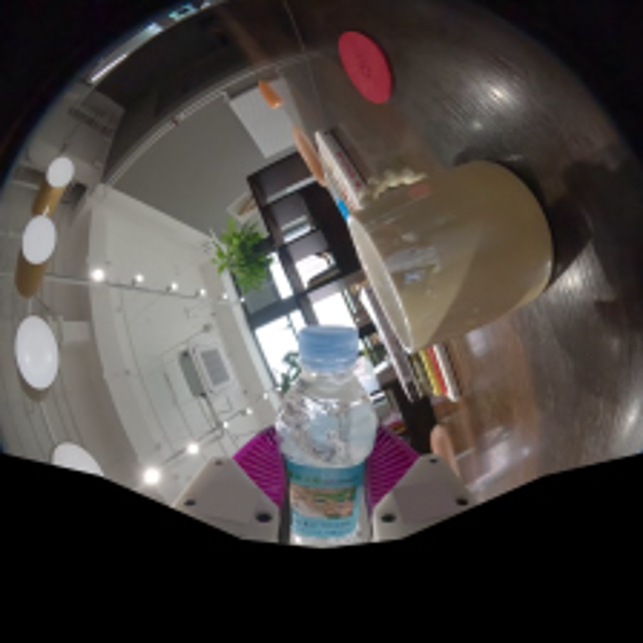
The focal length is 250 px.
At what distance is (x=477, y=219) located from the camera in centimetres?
9.4

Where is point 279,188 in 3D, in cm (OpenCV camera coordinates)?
(-38.0, -118.5, 200.5)

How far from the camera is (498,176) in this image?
0.092 m

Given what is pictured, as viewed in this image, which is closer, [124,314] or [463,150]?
[463,150]

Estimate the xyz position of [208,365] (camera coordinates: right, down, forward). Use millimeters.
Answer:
(-1722, 683, 3473)

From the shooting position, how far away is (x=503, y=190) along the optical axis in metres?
0.089

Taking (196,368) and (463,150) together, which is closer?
(463,150)

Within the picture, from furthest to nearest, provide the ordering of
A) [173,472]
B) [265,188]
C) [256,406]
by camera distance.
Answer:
[256,406] → [173,472] → [265,188]

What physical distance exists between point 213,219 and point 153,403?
12.460 feet

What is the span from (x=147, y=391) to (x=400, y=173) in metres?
4.199

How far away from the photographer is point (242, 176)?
3.763 metres

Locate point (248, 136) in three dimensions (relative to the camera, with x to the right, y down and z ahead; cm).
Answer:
(-110.2, -274.0, 285.2)

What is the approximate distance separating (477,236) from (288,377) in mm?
1815

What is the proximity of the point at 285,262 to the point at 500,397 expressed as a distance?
1.653 m

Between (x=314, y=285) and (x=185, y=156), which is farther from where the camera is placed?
(x=185, y=156)

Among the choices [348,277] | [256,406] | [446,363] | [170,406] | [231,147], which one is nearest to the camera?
[446,363]

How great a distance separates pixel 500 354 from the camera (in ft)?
0.658

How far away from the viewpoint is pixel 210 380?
11.115 feet

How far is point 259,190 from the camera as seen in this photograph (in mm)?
1861

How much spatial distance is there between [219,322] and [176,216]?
3.012 meters

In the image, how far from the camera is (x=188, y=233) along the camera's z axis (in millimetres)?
4697

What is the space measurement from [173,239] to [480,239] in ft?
19.291

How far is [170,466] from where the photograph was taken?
2.607 m
